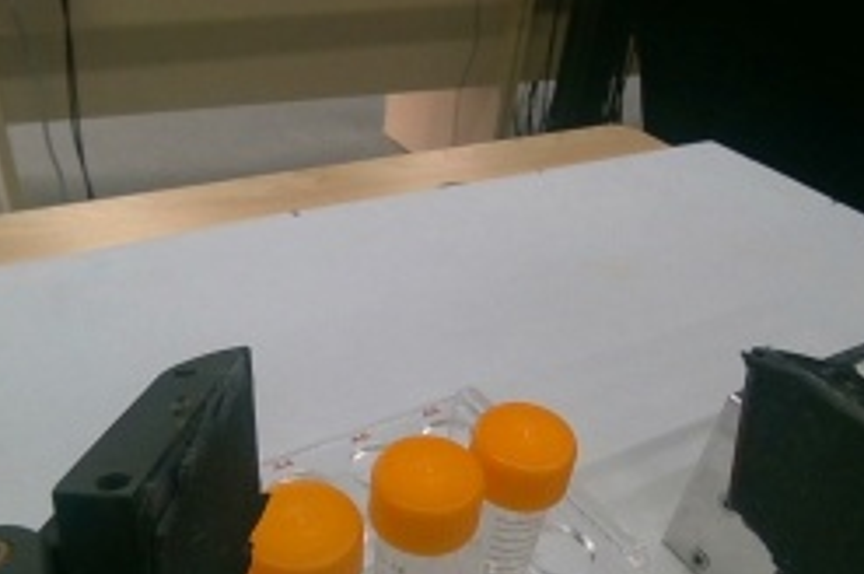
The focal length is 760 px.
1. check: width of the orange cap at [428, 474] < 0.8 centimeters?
No.
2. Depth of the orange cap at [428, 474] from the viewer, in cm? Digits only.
13.6
